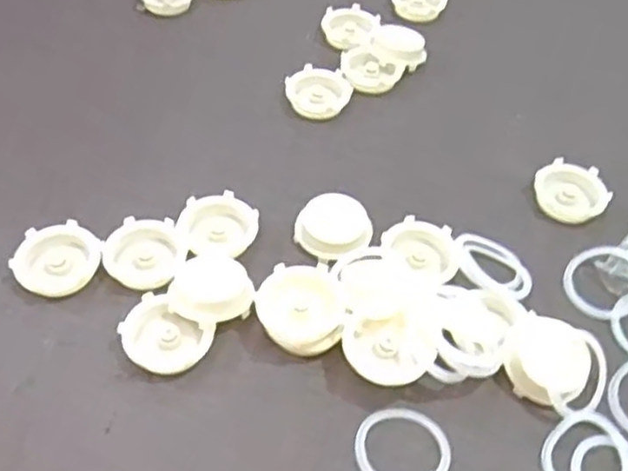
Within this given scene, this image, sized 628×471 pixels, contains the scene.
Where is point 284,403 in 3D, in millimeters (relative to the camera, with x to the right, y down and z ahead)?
(-19, 107, 441)

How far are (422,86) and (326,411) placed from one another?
13.54 inches

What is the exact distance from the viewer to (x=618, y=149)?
62.2 cm

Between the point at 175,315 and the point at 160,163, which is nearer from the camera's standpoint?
the point at 175,315

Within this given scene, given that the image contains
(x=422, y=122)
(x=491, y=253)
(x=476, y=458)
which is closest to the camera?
(x=476, y=458)

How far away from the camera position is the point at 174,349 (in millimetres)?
453

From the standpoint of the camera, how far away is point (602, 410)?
46.7 cm

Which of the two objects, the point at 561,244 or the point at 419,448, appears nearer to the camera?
the point at 419,448

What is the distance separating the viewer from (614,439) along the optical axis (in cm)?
44.6

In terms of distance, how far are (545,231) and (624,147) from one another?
0.140 metres

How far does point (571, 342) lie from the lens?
0.464 meters

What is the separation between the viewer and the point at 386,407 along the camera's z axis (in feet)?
1.486

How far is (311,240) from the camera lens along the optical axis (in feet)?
1.720

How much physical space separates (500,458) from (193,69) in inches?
17.38

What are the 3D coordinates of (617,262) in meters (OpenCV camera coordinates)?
(0.229, 0.021, 0.527)

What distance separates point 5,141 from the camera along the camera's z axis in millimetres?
572

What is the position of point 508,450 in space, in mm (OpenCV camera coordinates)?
(123, 136, 439)

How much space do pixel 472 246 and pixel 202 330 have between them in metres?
0.213

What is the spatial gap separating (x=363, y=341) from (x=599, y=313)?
187mm

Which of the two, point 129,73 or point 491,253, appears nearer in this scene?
point 491,253

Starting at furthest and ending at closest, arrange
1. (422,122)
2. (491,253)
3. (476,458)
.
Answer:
1. (422,122)
2. (491,253)
3. (476,458)

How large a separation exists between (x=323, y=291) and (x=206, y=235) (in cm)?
10.8

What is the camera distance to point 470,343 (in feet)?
1.539
